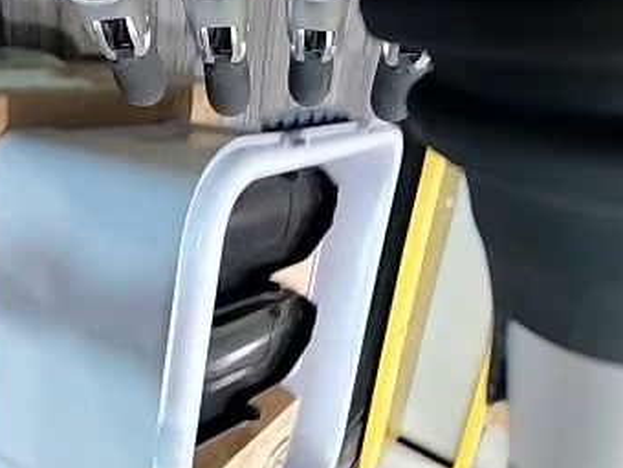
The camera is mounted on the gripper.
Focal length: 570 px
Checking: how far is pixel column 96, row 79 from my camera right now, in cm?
I'd say 57.7 centimeters.
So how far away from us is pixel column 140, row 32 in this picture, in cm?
Its depth is about 14.4 centimeters.
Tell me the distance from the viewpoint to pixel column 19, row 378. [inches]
Around 21.7 inches.
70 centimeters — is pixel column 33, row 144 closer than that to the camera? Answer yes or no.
Yes
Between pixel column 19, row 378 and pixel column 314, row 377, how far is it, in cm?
Just about 37.3 centimeters.
